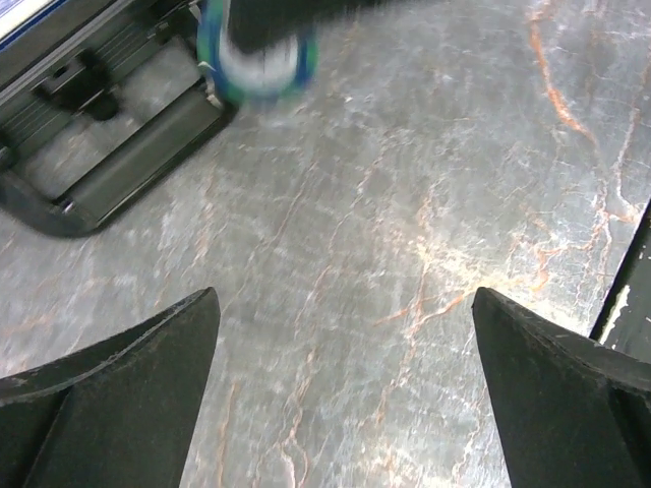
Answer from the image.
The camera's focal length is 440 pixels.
**Calculate the distance from pixel (546, 347) to pixel (295, 177).
Options: 7 inches | 5 inches | 3 inches**
7 inches

**depth of pixel (295, 177)
Options: 21 inches | 5 inches | 10 inches | 41 inches**
10 inches

**I want to know how far pixel (137, 412) is from the camera.
Options: 4 inches | 7 inches**
4 inches

**How far apart are pixel (394, 295) and pixel (421, 130) in real space, point to point?
Options: 4 inches | 7 inches | 14 inches | 2 inches**
4 inches

